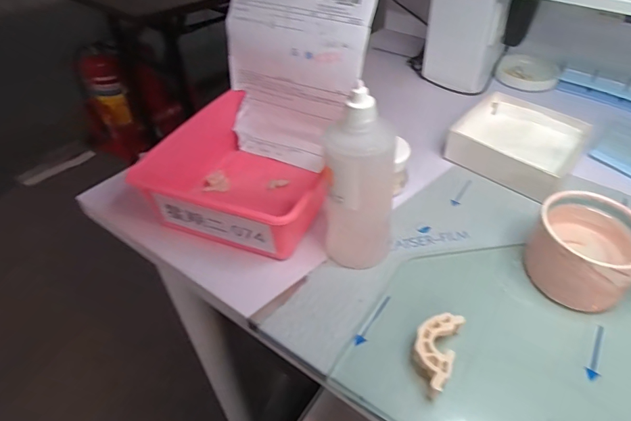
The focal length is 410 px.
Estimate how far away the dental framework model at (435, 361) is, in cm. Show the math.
Opposite edges: (452, 313), (429, 397)
True size: about 6.0 cm
Apparent size = sqrt((452 - 429)^2 + (397 - 313)^2) = 87 px
Depth = focal length * true size / apparent size = 410 * 6.0 / 87 = 28.3 cm
